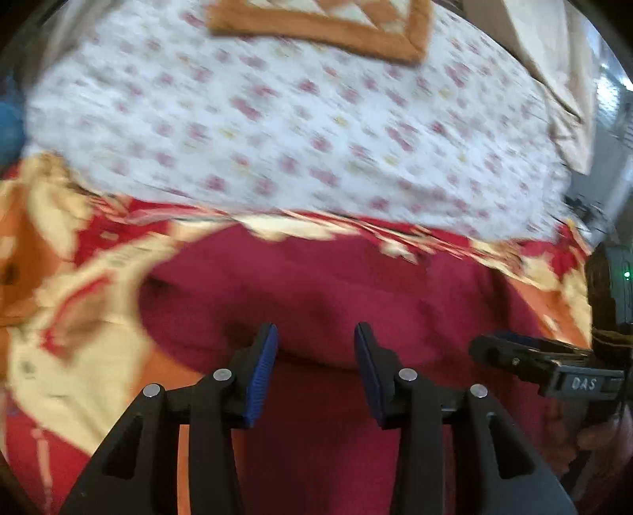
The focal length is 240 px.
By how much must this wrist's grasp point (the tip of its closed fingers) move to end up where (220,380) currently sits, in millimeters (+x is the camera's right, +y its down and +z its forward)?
(-33, 5, -57)

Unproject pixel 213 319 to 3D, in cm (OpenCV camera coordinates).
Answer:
(-8.6, 4.5, 18.6)

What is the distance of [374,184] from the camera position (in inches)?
14.48

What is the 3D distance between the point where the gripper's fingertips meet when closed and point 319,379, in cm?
6.7

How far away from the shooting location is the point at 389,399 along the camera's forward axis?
0.215 feet

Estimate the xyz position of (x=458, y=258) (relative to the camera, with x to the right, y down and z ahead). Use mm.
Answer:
(226, -10, 342)

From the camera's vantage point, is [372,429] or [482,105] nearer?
[372,429]

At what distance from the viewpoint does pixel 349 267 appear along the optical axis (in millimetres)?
280

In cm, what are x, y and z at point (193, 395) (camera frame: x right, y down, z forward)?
(-3.9, 4.2, 6.3)

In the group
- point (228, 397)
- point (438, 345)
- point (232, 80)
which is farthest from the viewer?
point (232, 80)

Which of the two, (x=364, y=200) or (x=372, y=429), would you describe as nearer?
(x=372, y=429)

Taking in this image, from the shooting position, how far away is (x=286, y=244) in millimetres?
279

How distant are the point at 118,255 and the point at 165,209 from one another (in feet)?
0.376

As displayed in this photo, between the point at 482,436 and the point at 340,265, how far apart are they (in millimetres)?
240

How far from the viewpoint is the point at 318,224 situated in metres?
0.359

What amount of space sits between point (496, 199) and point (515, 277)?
17.8cm

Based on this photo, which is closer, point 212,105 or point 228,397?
point 228,397

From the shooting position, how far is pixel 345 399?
16.4 centimetres

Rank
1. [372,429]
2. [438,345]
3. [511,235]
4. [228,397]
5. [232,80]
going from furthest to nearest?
1. [511,235]
2. [232,80]
3. [438,345]
4. [372,429]
5. [228,397]

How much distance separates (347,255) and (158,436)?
270 mm

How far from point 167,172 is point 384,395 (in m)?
0.399

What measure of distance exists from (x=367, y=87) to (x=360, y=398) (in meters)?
0.448

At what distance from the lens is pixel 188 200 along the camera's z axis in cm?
33.6

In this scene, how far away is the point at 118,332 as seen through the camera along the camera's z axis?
161 mm

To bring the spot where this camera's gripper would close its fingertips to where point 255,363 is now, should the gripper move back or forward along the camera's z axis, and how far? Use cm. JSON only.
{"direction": "back", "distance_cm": 4.5}

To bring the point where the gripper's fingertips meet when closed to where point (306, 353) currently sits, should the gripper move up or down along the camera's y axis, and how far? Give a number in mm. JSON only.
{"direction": "down", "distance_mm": 34}

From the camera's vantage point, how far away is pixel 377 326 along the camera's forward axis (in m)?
0.215
